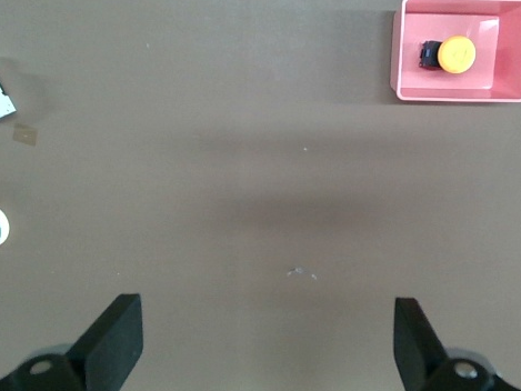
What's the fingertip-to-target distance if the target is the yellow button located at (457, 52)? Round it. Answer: 37 centimetres
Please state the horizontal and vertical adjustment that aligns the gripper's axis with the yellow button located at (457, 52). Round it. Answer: right: 18 centimetres, up: 13 centimetres
